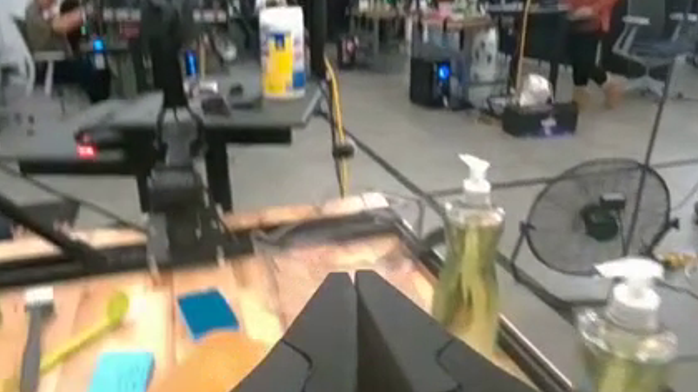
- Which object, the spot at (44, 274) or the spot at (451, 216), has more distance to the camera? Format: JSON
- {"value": "spot at (44, 274)"}
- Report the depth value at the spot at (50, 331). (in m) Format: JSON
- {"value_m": 0.683}
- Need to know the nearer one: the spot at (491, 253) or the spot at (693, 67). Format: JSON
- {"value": "spot at (491, 253)"}
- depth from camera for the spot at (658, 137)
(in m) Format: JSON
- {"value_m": 4.367}
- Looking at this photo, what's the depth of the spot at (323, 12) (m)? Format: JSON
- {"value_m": 1.513}
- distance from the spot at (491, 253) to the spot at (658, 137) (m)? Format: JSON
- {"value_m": 4.429}
